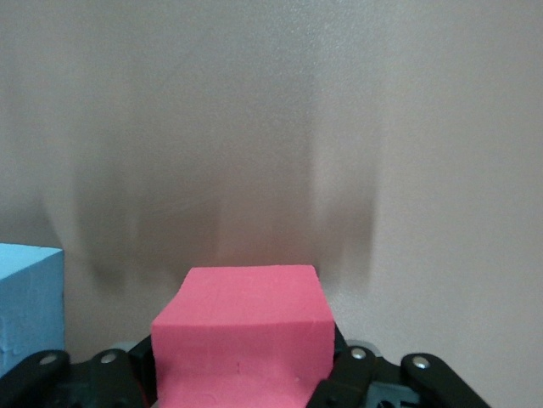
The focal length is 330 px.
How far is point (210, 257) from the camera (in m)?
0.16
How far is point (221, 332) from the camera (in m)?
0.11
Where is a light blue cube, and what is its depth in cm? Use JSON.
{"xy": [30, 269], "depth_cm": 14.1}
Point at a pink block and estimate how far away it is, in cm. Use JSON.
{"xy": [242, 337], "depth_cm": 10.9}
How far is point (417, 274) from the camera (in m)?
0.17
